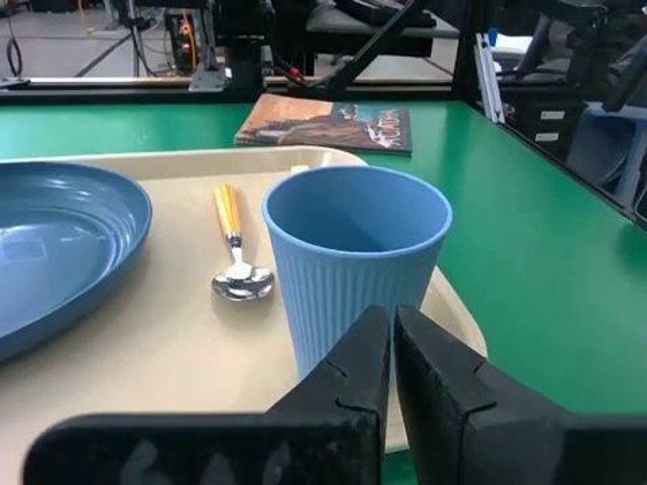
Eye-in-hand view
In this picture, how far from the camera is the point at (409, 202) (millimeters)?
216 mm

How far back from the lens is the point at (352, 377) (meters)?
0.067 m

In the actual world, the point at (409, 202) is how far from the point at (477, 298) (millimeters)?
176 mm

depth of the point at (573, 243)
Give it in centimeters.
42.4 cm

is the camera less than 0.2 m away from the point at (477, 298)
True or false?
false

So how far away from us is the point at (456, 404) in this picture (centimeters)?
5.9 cm

